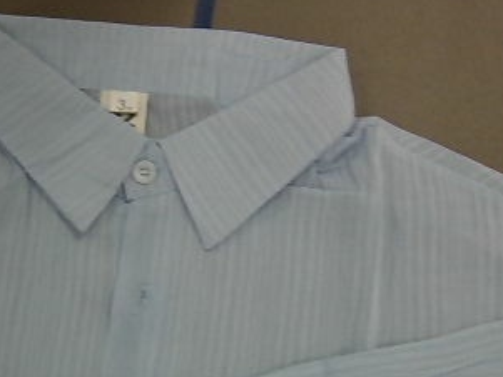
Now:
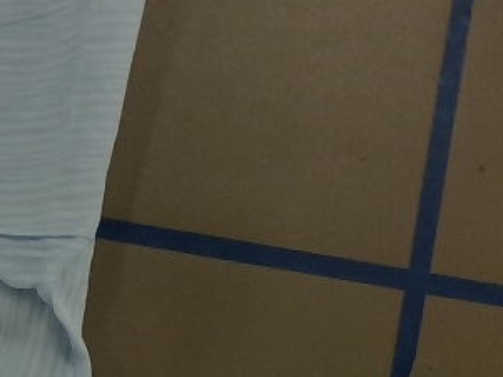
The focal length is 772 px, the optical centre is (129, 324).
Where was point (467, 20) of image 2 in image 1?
out of view
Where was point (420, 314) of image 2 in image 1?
out of view
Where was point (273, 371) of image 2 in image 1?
out of view
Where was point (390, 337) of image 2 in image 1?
out of view
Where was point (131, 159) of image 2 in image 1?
out of view
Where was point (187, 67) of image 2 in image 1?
out of view
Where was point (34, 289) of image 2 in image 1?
out of view
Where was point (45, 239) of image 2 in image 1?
out of view
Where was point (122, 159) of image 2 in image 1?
out of view
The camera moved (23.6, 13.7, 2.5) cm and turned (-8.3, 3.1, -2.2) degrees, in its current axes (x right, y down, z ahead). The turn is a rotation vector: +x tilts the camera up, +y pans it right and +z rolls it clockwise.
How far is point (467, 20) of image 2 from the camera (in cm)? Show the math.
In image 1: out of view, so can't triangulate
Estimated depth ≈ 36.0 cm
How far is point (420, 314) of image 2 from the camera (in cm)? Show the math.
In image 1: out of view, so can't triangulate
Estimated depth ≈ 35.1 cm
